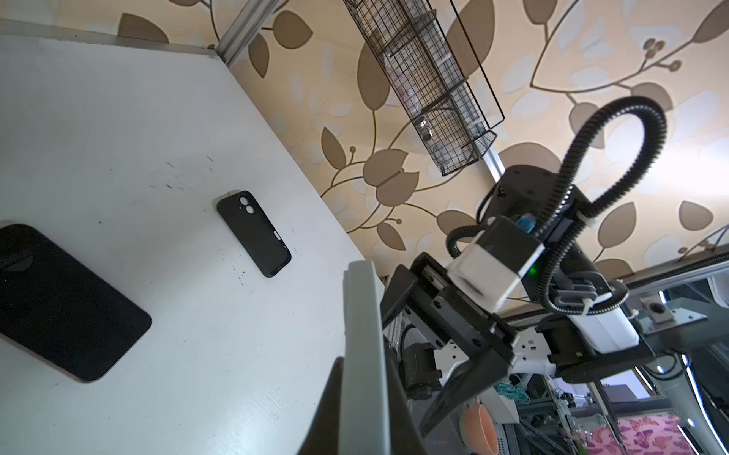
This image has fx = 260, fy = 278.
Comparing how far the spot at <242, 190> and the spot at <404, 425> are from the camera, the nearer is the spot at <404, 425>.
The distance from the camera to the spot at <299, 391> is forty-one centimetres.
The distance from the camera to the spot at <389, 185> is seventy-one centimetres.
The z-distance from the camera to the spot at <128, 117> is thirty-seven centimetres.
